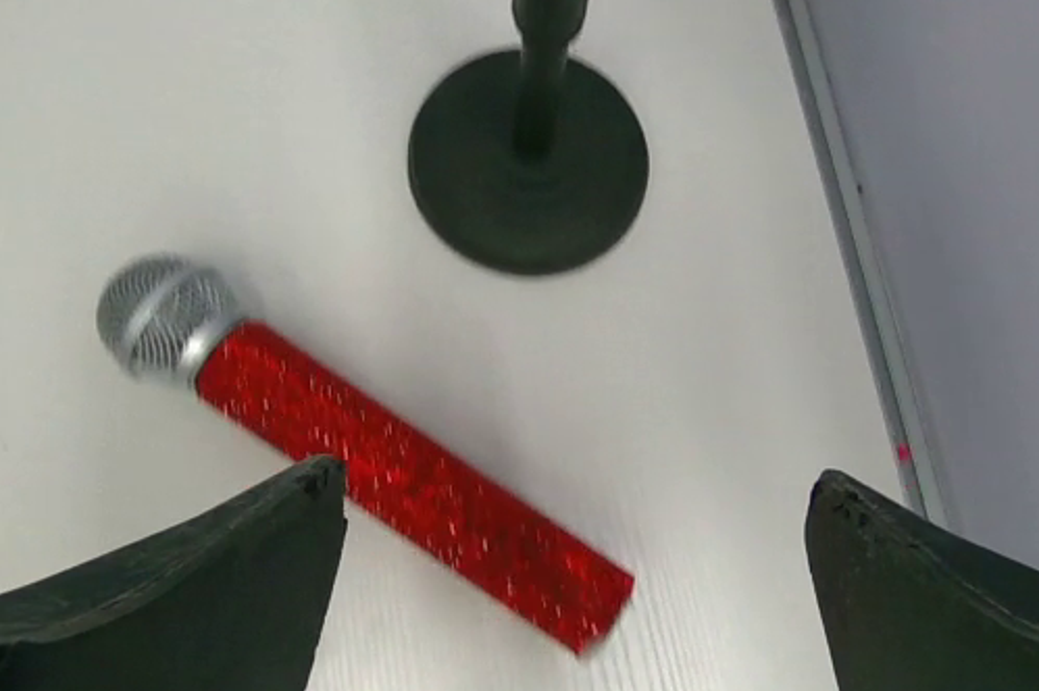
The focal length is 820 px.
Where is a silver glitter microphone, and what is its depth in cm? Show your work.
Pixel: (169, 306)
Edge pixels: (125, 366), (203, 267)
Size in pixels = sqrt((203 - 125)^2 + (366 - 267)^2) = 126 px
Real size: about 4.7 cm
Distance from the camera = focal length * real size / size in pixels = 820 * 4.7 / 126 = 30.6 cm
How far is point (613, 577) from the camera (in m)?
0.312
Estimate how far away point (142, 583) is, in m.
0.088
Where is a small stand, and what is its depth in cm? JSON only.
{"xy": [529, 146], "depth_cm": 35.5}
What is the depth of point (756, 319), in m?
0.377
